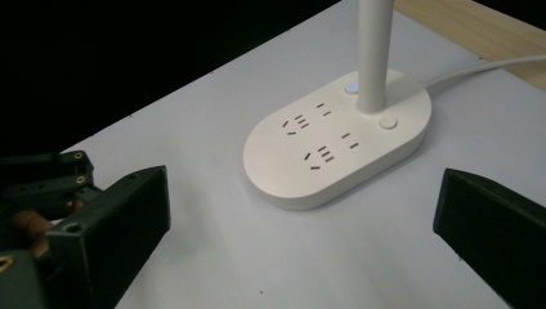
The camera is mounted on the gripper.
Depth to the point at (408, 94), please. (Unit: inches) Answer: 10.0 in.
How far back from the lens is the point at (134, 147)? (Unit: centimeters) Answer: I'd say 35.4 cm.
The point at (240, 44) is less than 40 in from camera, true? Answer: yes
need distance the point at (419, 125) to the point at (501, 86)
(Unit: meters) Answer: Roughly 0.112 m.
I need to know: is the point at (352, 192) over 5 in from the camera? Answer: yes
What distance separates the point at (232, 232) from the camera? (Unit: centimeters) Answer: 25.8 cm from the camera.
